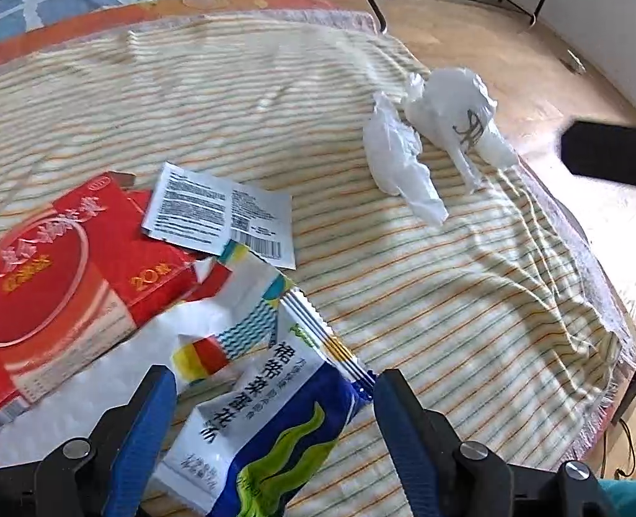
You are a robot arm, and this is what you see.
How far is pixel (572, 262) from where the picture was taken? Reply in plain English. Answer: Maybe 0.274 meters.
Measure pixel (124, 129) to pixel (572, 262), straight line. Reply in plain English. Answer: Just about 0.362 meters.
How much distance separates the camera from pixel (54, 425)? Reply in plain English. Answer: Close to 0.117 meters.
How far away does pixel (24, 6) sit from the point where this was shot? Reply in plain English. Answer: Depth: 0.400 meters.
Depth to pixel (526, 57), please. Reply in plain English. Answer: Its depth is about 1.473 meters.
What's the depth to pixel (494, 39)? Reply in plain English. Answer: Estimated at 1.470 meters.
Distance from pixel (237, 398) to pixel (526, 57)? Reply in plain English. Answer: Straight line: 1.996 meters.
